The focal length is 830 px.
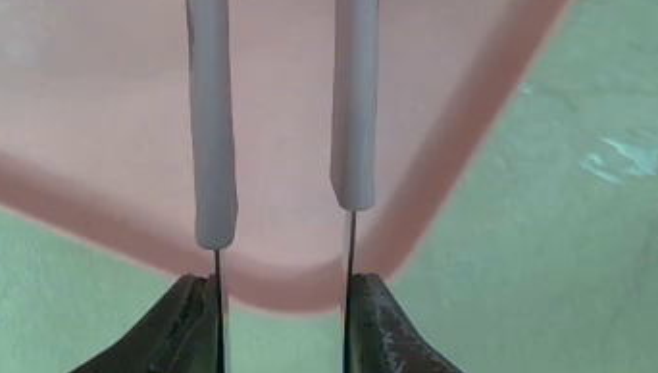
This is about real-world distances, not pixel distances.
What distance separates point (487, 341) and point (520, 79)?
0.085 metres

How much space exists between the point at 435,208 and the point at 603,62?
6.1 centimetres

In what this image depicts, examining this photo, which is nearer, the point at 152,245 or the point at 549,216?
the point at 152,245

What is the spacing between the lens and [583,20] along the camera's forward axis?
0.710 feet

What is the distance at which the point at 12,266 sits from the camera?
0.215 meters

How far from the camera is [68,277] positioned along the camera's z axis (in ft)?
0.719

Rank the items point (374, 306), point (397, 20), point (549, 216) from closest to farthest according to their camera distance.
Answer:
point (374, 306) < point (397, 20) < point (549, 216)

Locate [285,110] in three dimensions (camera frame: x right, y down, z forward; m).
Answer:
(-0.011, -0.019, 0.209)

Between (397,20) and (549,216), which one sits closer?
(397,20)

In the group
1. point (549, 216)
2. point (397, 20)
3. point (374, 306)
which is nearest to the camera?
point (374, 306)

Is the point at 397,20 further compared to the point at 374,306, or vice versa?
the point at 397,20

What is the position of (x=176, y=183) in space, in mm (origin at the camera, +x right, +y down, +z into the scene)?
(-39, -1, 211)

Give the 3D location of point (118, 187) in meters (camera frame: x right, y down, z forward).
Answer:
(-0.053, 0.000, 0.209)

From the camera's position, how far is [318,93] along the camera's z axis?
0.209 meters

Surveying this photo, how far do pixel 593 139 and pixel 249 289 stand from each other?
0.104 metres

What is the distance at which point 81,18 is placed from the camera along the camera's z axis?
7.54 inches

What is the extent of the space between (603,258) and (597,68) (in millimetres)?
59

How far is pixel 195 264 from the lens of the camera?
216 millimetres

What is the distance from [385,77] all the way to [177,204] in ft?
0.205

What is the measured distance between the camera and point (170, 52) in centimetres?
19.8

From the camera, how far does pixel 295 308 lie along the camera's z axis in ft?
0.727

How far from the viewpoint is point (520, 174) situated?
0.756 ft
